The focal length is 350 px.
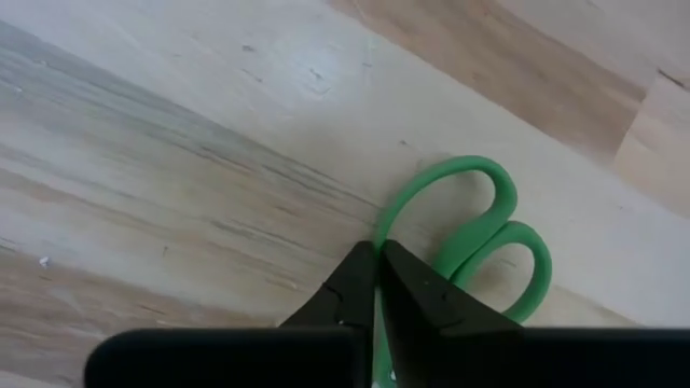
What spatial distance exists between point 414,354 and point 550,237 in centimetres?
8.0

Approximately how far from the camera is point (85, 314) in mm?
98

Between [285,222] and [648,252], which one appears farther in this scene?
[648,252]

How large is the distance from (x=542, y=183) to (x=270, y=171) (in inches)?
3.56

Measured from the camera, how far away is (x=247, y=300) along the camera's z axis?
0.106 m

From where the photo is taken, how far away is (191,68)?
0.093 m

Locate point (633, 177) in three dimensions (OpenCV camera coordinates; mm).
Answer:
(103, -7, 124)

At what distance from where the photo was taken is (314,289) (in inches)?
4.29

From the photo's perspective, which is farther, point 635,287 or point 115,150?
point 635,287

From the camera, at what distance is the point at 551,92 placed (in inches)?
4.47

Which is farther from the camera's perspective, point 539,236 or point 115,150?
point 539,236

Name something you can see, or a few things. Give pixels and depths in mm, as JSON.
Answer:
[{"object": "small green-handled scissors", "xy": [473, 243], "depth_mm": 108}]

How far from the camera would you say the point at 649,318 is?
135 mm

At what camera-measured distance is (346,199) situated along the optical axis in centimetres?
10.6

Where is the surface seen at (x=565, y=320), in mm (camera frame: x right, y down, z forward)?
(81, 46, 128)

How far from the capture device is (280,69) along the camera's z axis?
0.320 feet

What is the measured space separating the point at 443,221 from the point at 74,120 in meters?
0.108

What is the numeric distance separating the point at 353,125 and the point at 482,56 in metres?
0.046
